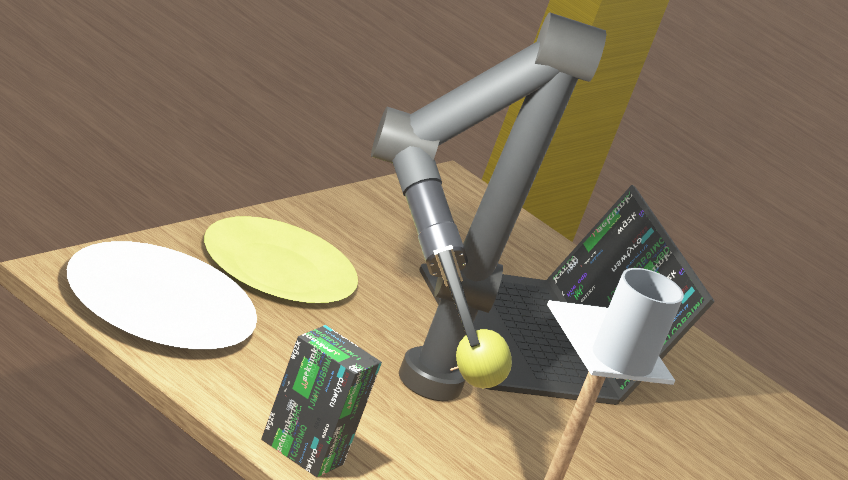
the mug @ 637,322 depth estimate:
345 centimeters
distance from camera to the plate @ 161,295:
393 centimeters
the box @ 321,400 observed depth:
363 centimeters
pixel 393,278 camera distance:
420 centimeters
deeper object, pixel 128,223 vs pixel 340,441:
Pixel 128,223
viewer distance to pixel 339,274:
413 centimeters
